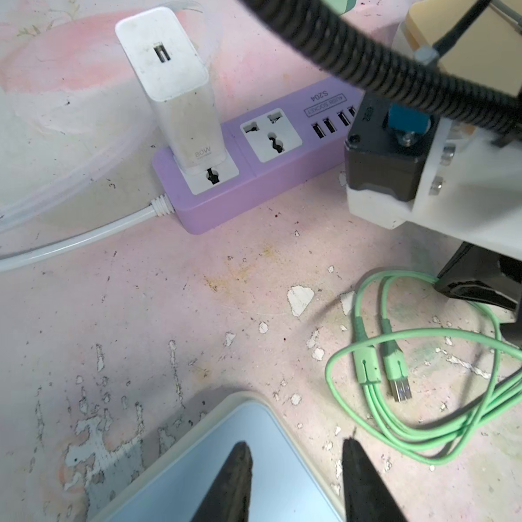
With respect to the picture, does the purple power strip head down or up to reach the white charger?
a. down
b. up
b. up
Is the white charger right of the claw?
a. Yes
b. No
b. No
is the purple power strip on the left or right of the robot's hand in this shot?
a. left
b. right
a. left
